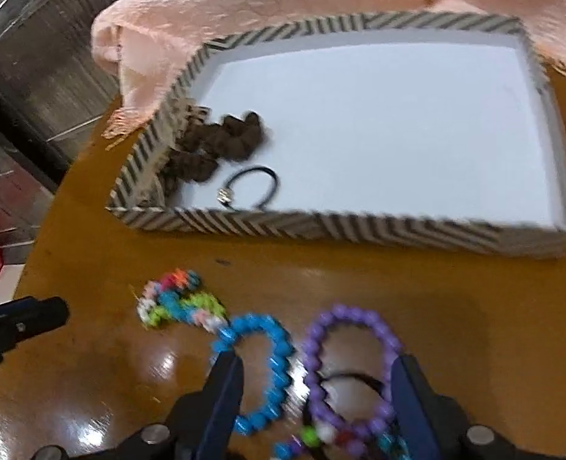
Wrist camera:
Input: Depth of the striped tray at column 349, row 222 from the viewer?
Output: approximately 207 millimeters
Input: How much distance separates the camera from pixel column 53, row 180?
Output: approximately 1285 millimeters
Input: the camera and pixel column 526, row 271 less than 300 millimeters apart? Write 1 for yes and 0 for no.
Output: 1
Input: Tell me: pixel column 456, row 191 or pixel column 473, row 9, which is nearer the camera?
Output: pixel column 456, row 191
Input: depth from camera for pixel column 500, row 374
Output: approximately 159 millimeters
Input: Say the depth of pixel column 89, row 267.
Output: approximately 319 millimeters
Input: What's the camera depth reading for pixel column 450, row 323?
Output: approximately 183 millimeters
